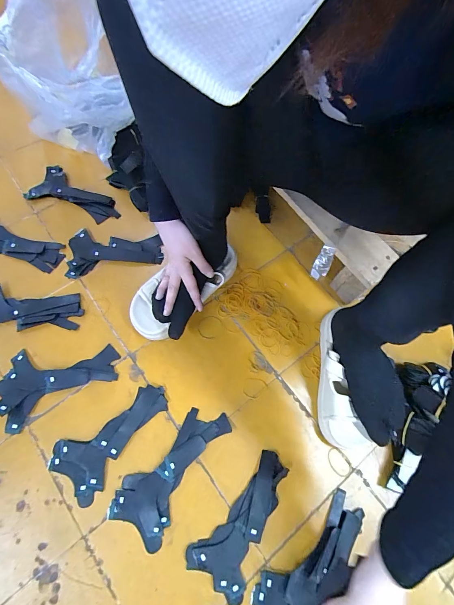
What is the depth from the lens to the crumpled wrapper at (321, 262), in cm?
57.1
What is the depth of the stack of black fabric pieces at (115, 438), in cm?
50.7
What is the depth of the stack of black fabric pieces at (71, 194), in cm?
67.7
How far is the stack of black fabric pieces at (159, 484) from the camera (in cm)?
49.5
